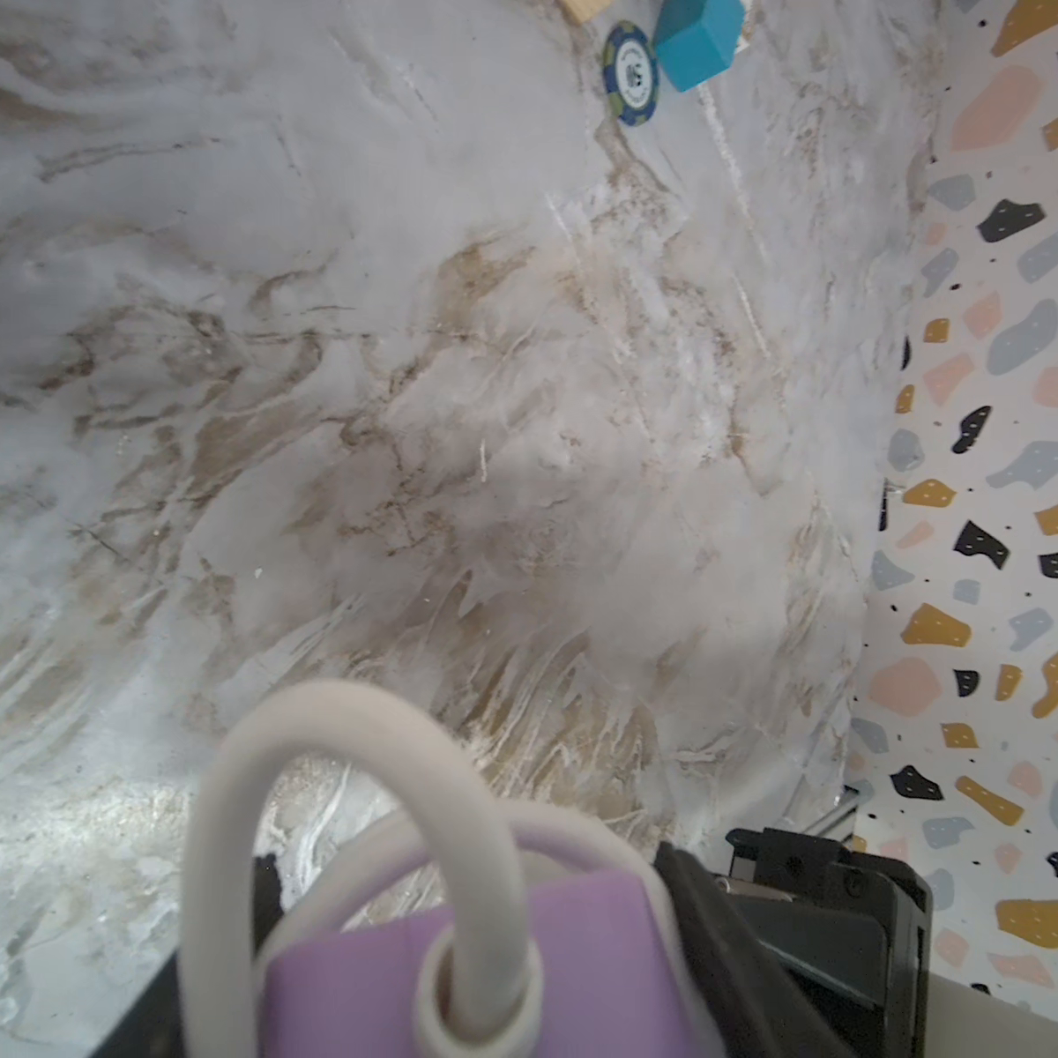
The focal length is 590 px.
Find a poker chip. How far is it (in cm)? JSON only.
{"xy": [631, 63], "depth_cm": 29.0}
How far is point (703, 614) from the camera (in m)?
0.41
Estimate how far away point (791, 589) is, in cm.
48.2
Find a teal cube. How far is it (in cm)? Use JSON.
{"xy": [696, 38], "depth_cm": 28.8}
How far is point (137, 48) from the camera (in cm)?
17.4
